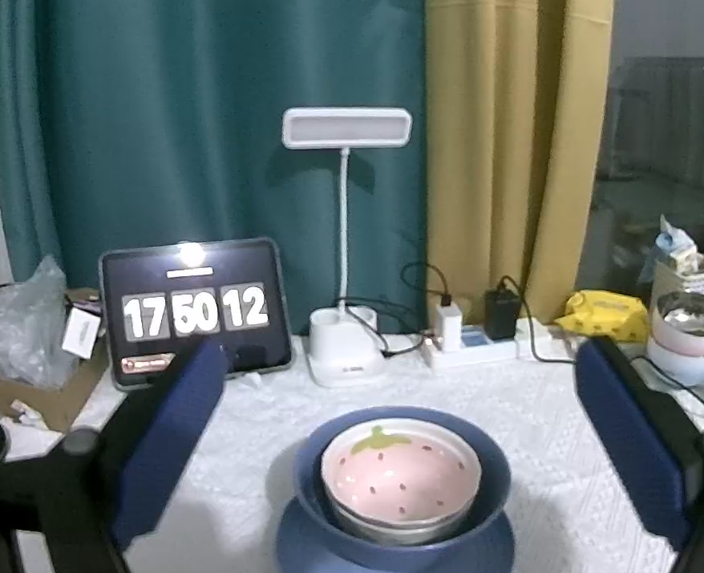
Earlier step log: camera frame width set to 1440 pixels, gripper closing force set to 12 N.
1. Which object, the spot at pixel (642, 164) or the spot at pixel (287, 283), has more distance to the camera?
the spot at pixel (642, 164)
2. The spot at pixel (644, 229) is how far from the camera?
approx. 995 millimeters
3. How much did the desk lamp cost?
The photo gives no way to tell what the lamp cost.
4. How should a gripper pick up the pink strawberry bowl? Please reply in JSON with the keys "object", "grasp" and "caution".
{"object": "pink strawberry bowl", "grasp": "pinch the rim gently from above and lift straight up", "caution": "avoid knocking it against the blue bowl around it"}
5. the depth at the blue bowl at (483, 494)?
approx. 340 millimeters
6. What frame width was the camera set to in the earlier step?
The camera frame width was set to 1440 pixels.
7. Which object, the spot at pixel (277, 490) or the spot at pixel (22, 264), has more distance to the camera?
the spot at pixel (22, 264)
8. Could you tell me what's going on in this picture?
Two dark gripper fingers with blue pads frame a table with a white cloth, where a strawberry-patterned bowl sits inside a blue one, with a lamp, a tablet-like screen and a power strip behind them and teal and yellow curtains at the back.
